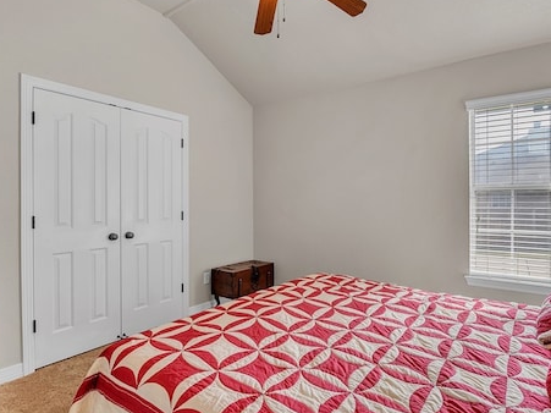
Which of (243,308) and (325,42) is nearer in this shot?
(243,308)

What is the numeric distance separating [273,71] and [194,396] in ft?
11.1

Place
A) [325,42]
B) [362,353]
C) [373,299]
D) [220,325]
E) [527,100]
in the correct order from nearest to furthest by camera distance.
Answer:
[362,353]
[220,325]
[373,299]
[527,100]
[325,42]

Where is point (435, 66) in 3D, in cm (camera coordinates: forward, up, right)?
(313, 126, 144)

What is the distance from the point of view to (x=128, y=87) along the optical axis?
3.26 metres

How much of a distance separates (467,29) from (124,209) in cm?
320

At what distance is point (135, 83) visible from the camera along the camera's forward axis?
3307mm

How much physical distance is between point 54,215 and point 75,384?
47.5 inches

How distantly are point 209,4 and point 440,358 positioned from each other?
3325mm

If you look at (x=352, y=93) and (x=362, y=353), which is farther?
(x=352, y=93)

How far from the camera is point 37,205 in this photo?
2712 mm

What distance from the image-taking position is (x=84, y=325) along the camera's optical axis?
9.76 ft

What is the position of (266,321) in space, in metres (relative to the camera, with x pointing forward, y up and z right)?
(1.77, -0.57, -0.04)

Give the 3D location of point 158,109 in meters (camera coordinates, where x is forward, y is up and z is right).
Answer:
(3.48, 0.93, -1.11)

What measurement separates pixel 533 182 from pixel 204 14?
3.22 meters

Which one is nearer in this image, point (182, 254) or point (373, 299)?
point (373, 299)

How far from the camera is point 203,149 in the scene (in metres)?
3.91

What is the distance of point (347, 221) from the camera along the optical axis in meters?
3.72

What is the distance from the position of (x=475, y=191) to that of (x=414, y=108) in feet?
3.07

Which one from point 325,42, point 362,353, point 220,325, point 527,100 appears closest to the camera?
point 362,353

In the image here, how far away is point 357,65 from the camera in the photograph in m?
3.40

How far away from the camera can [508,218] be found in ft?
9.33

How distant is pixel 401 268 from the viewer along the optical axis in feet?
11.0
